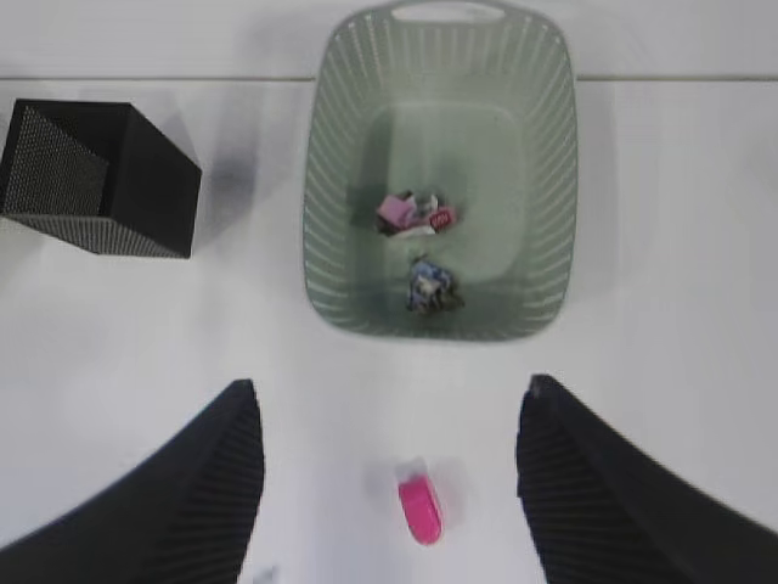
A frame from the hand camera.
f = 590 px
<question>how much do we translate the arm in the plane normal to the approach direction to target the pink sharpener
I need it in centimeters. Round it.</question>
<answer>2 right; 20 down</answer>
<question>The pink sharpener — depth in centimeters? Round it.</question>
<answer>36</answer>
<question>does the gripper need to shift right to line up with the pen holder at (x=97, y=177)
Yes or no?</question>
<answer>no</answer>
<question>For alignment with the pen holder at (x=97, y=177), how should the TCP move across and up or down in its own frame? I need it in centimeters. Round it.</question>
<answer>20 left; 5 down</answer>
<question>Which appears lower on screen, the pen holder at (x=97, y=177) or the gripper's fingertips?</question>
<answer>the gripper's fingertips</answer>
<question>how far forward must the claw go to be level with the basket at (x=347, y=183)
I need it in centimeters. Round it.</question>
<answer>32</answer>
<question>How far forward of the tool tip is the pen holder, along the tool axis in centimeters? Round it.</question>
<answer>33</answer>
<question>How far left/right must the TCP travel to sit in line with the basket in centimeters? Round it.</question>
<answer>2 left</answer>
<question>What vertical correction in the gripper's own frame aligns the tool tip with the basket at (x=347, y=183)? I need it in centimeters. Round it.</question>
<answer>5 down</answer>
